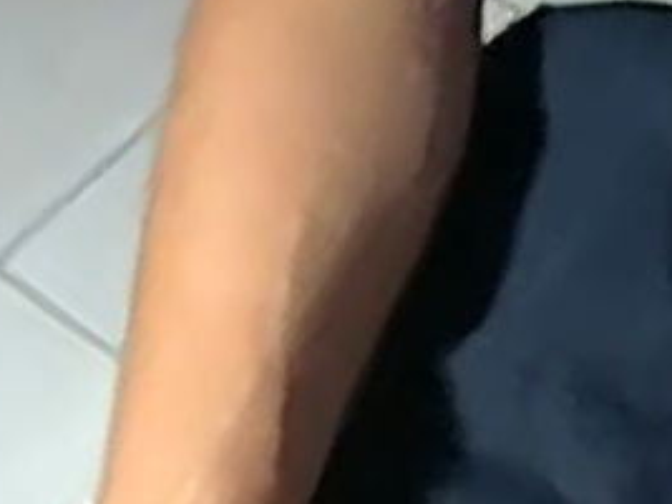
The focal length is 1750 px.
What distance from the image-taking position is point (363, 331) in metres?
0.433

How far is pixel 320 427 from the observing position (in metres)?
0.417

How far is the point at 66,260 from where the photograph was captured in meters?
1.216

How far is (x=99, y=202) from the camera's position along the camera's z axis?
48.87 inches

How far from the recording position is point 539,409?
0.435 metres

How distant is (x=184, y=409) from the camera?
404 mm

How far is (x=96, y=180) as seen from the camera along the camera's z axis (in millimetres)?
1249

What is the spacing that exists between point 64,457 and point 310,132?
0.721 m

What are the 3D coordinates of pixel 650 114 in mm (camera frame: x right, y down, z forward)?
(83, -36, 456)

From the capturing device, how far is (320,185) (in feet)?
1.391

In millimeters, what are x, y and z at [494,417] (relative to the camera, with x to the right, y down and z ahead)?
(40, 42, 439)

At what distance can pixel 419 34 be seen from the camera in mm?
444

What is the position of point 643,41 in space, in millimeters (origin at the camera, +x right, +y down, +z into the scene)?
(83, -57, 470)
